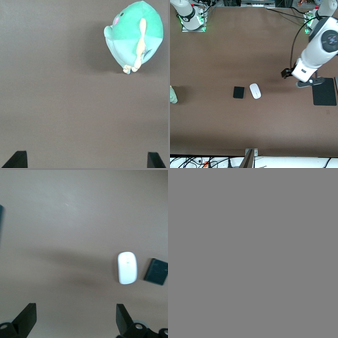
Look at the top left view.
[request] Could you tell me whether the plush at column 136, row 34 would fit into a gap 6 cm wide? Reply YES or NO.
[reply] NO
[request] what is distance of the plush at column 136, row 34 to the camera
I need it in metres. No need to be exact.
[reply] approx. 0.38 m
